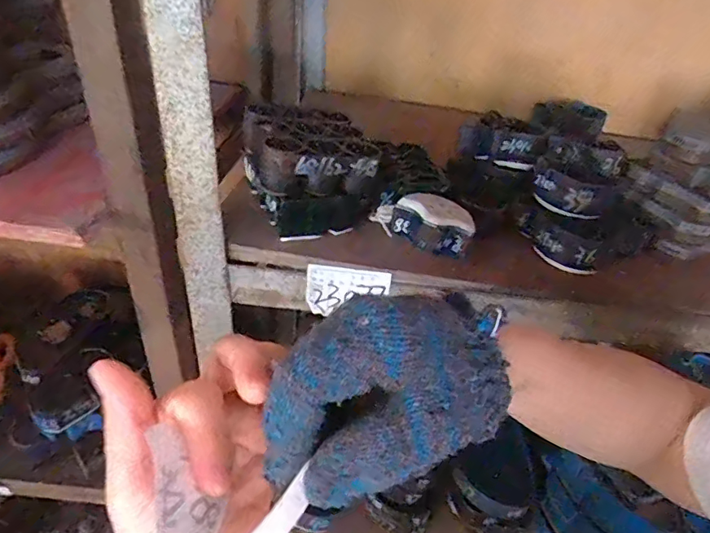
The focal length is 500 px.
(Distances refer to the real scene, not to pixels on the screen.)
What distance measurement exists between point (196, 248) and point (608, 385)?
32.0 centimetres

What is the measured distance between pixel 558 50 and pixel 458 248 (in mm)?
528

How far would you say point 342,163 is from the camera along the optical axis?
0.40 meters

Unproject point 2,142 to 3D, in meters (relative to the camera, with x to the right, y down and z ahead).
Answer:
(-0.331, -0.117, 0.495)

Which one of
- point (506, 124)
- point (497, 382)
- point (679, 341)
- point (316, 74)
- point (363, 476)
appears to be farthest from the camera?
point (316, 74)

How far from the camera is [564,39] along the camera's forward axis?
0.74 metres

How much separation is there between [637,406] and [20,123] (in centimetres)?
58.6

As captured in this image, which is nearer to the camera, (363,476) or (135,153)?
(363,476)

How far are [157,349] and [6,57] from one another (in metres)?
0.32

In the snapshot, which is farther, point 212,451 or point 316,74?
point 316,74

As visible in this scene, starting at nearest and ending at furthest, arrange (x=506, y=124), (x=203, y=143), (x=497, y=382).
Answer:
(x=497, y=382) → (x=203, y=143) → (x=506, y=124)

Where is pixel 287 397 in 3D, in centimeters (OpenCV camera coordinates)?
(-2.5, 4.9, 18.8)

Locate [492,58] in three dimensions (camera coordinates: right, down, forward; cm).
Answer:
(24.5, -37.0, 87.0)

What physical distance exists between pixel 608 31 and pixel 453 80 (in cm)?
33.2

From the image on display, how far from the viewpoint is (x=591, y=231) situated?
454mm

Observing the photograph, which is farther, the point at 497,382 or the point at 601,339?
the point at 601,339

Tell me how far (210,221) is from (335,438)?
25.5cm

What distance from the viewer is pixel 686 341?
0.43 metres

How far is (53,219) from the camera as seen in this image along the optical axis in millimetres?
448

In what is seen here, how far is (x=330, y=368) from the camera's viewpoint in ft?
0.62

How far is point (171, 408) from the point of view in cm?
20.5

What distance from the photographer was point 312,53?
0.77m

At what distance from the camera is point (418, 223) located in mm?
440
